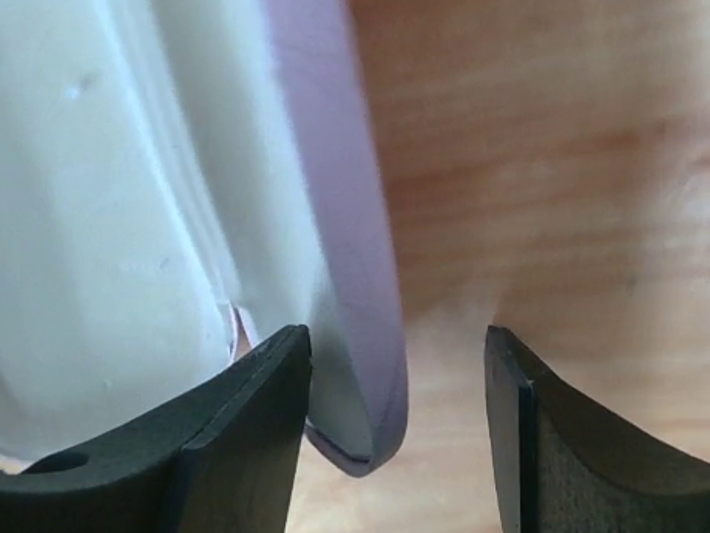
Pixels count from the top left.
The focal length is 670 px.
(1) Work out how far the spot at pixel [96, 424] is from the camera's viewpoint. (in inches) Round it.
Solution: Close to 8 in.
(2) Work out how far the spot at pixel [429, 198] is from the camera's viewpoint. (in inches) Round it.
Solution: Close to 6 in.
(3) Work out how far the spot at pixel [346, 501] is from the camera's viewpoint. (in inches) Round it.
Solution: Close to 7 in.
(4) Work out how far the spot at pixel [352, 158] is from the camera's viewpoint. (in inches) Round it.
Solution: Close to 5 in.
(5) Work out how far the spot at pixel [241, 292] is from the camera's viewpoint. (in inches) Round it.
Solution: Close to 6 in.
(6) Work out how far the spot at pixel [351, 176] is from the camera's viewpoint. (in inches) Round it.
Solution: Close to 5 in.
